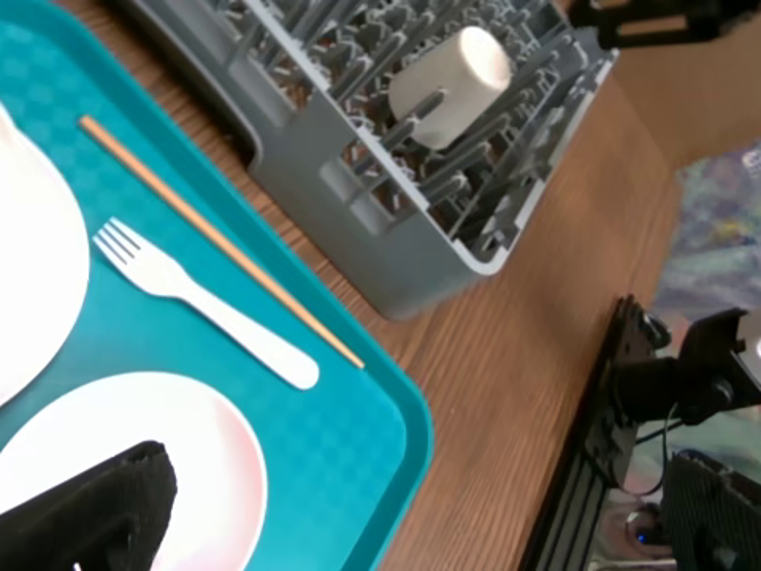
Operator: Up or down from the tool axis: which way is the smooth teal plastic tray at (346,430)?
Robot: down
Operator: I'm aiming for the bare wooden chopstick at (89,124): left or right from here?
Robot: left
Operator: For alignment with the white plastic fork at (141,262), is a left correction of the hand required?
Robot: yes
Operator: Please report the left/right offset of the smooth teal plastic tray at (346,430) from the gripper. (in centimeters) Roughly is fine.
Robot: left by 5
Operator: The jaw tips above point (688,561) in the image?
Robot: yes
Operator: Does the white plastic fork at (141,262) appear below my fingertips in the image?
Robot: no
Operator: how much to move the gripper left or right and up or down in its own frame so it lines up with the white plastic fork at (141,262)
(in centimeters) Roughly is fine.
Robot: left by 16; down by 5
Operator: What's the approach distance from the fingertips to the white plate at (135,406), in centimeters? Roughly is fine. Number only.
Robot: 13
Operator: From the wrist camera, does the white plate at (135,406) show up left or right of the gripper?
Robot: left
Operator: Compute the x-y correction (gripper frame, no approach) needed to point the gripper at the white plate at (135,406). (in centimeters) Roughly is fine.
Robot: left by 14; down by 9
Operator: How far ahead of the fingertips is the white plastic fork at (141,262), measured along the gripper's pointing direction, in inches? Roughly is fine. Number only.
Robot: 8
